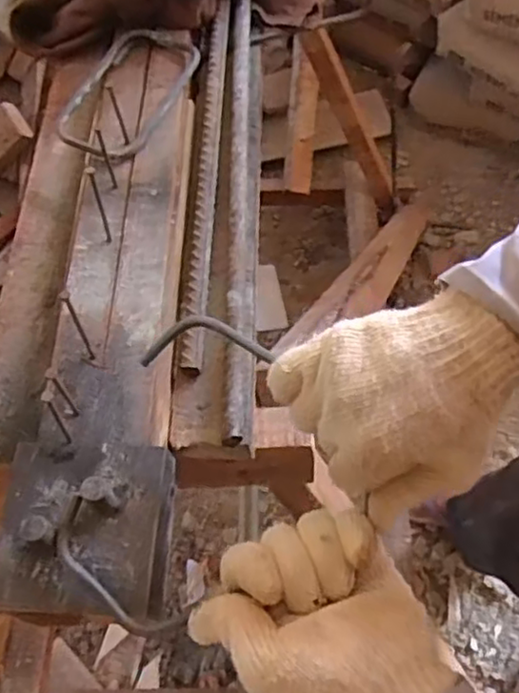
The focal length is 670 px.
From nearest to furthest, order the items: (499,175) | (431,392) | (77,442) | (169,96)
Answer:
(431,392) → (77,442) → (169,96) → (499,175)

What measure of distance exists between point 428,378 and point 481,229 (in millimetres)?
1335

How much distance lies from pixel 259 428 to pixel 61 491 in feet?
0.492

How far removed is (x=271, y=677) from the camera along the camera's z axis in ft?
1.059

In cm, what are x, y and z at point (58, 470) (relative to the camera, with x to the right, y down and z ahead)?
(-12.7, 7.9, 42.8)

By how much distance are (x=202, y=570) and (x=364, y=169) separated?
829 millimetres

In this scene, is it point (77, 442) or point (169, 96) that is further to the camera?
point (169, 96)

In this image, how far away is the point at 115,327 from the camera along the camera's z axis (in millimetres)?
481

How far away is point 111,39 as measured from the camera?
624 millimetres

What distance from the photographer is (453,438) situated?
0.330 meters

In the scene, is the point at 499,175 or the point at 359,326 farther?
the point at 499,175

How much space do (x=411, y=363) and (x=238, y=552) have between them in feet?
0.466

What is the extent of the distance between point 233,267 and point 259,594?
0.801 feet

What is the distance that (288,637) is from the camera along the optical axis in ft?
1.100

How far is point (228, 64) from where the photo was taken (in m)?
0.619

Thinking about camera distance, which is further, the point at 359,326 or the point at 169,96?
the point at 169,96

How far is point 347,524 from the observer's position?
0.365 m

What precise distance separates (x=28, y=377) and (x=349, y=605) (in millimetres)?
288

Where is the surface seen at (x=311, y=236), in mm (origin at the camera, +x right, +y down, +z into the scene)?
(123, -255, 1553)

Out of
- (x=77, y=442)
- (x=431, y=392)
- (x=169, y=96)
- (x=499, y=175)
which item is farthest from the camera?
(x=499, y=175)

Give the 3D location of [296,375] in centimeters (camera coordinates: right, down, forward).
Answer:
(2.1, 1.6, 36.6)

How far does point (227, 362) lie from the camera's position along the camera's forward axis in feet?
1.551

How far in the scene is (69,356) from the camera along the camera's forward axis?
47.4 cm
